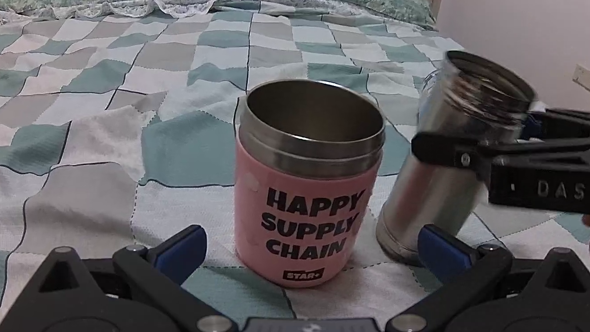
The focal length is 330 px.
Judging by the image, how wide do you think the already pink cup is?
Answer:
7.2 cm
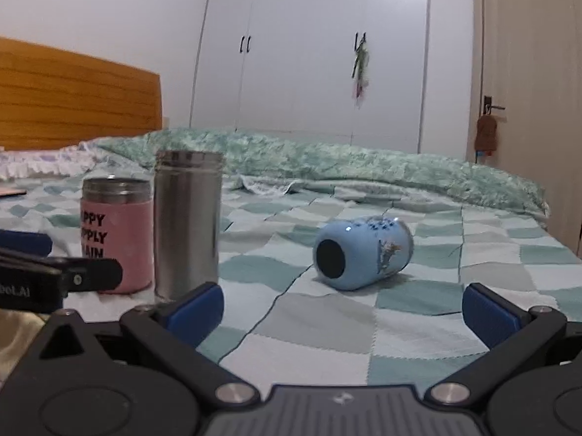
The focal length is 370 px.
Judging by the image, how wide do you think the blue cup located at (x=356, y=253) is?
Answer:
7.6 cm
